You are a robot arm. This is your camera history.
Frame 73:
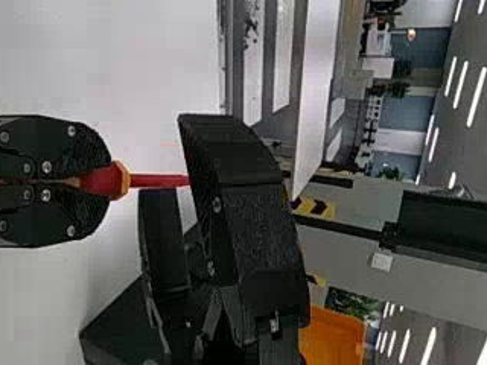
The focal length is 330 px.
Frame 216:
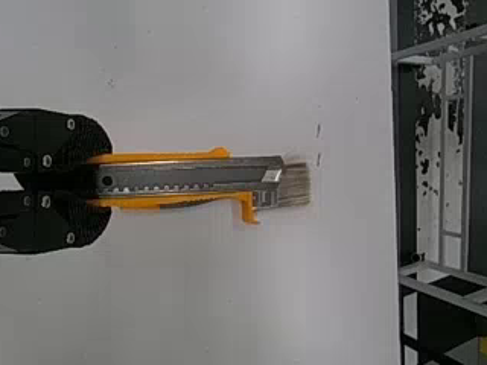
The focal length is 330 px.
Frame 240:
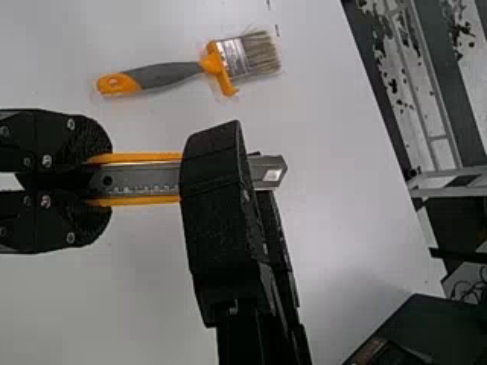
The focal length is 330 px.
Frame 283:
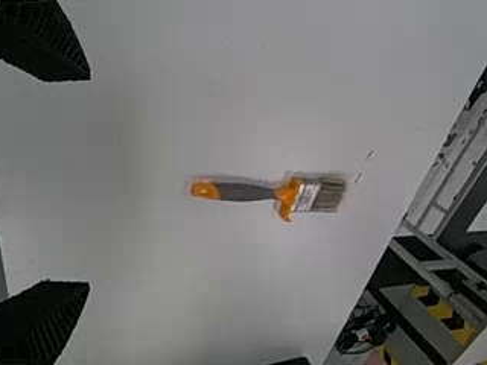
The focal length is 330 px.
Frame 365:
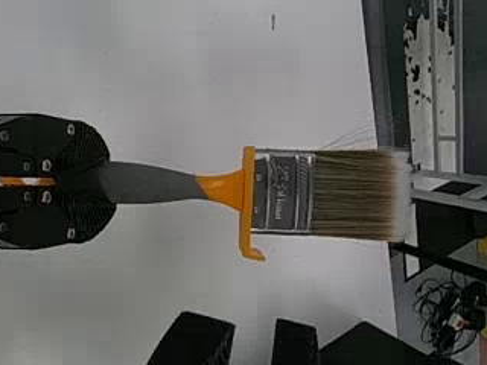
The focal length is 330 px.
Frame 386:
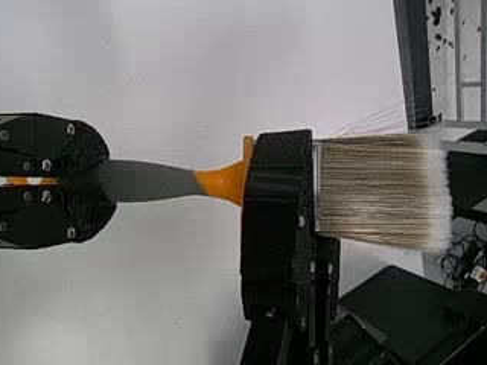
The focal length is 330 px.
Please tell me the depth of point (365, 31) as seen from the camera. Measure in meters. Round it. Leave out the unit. 0.4
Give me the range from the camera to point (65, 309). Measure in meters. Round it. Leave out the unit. 0.3
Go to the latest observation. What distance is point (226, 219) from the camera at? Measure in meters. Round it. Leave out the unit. 0.4
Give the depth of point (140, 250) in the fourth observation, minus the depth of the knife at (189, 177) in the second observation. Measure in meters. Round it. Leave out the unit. 0.2
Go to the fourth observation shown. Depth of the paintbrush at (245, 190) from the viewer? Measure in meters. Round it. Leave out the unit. 0.4
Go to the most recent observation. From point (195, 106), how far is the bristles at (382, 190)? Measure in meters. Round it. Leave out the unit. 0.2
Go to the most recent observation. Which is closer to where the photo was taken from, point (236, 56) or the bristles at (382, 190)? bristles at (382, 190)
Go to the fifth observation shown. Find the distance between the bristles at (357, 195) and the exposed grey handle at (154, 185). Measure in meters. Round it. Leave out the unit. 0.1
